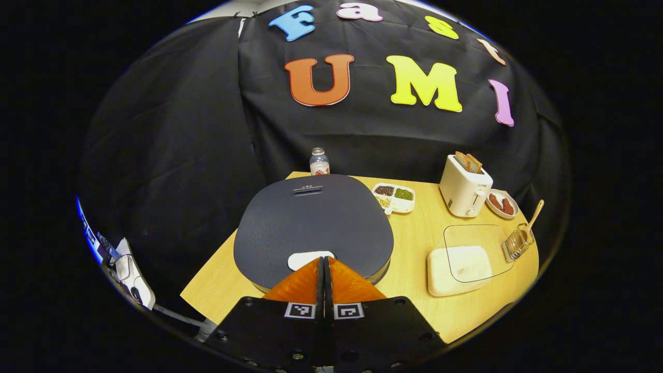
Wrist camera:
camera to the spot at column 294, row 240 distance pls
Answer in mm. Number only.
172

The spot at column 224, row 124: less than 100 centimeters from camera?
yes

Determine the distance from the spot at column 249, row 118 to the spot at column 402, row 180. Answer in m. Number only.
0.868

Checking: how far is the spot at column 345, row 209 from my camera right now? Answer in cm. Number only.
20.8

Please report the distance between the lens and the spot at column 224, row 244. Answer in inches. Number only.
16.0

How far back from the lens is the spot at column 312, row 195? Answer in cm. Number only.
23.8

